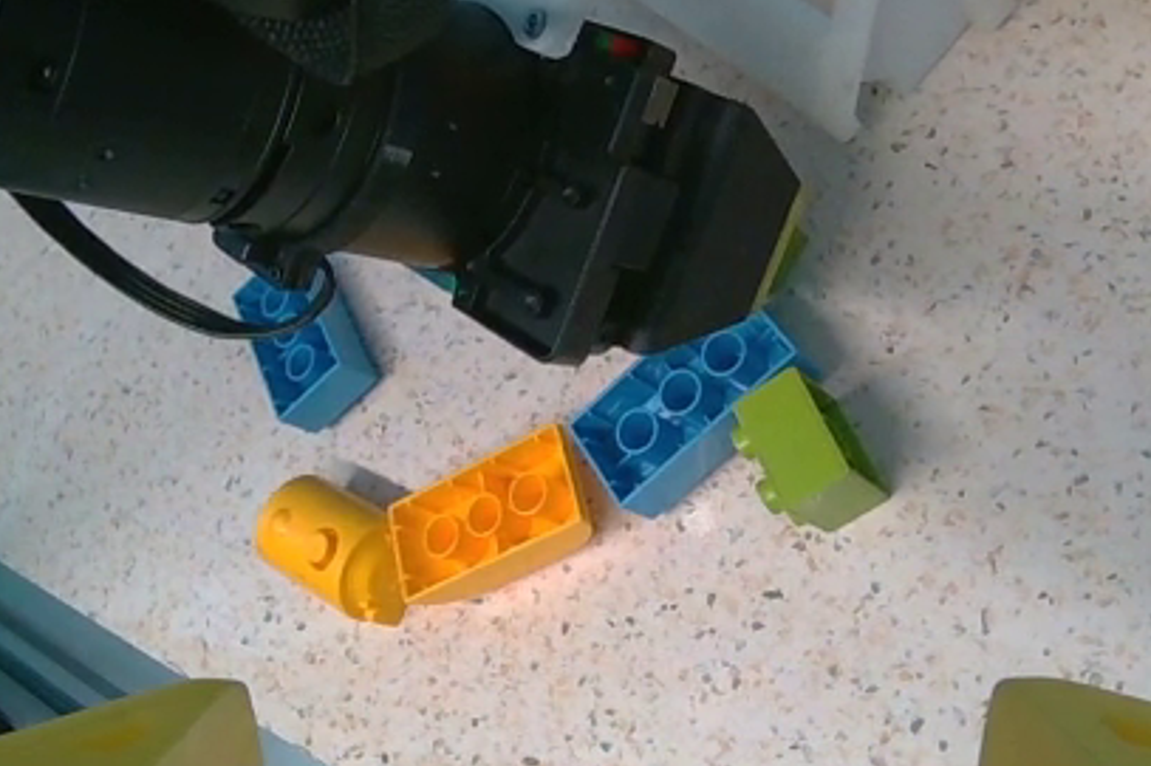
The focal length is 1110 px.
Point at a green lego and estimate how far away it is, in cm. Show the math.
Position in the image: (810, 448)
Edge pixels: (754, 388), (845, 524)
Size in pixels = √((845 − 754)² + (524 − 388)²) = 164 px
Actual size ≈ 4.1 cm
Distance = focal length × actual size ÷ size in pixels = 1110 × 4.1 ÷ 164 = 27.8 cm
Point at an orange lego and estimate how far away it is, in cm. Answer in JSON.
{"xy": [490, 510], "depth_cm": 32.9}
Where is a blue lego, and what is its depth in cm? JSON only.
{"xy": [685, 414], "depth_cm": 29.7}
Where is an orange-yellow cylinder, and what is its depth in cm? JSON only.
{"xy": [318, 546], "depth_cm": 33.6}
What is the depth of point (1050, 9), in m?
0.306
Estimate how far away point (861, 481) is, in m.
0.268
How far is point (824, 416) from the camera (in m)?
0.274
